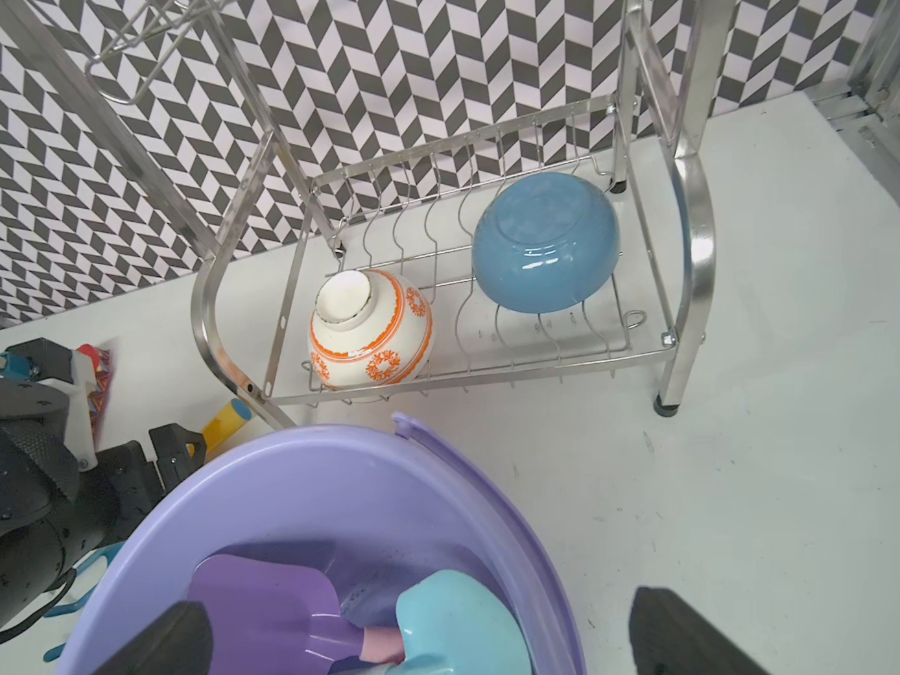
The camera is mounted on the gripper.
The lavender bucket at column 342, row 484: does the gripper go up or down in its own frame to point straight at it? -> Go down.
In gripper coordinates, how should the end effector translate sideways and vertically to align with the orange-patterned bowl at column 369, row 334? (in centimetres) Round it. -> It's 2 centimetres left and 4 centimetres down.
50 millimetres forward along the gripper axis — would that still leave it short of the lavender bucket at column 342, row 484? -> Yes.
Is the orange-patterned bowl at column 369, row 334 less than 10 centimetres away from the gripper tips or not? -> No.
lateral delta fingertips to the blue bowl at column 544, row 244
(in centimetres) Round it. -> Should be 10 centimetres right.
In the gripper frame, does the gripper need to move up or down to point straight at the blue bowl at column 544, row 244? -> Go up.
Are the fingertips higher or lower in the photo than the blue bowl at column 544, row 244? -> The fingertips are lower in the photo.
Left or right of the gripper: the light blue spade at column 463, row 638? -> Right for the light blue spade at column 463, row 638.
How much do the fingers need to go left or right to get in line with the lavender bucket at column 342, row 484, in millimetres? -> Estimate: 27 millimetres left.
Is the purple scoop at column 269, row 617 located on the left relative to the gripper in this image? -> Yes.
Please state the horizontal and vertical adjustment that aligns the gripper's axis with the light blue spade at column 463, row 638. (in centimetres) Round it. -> Go 3 centimetres right and 11 centimetres down.
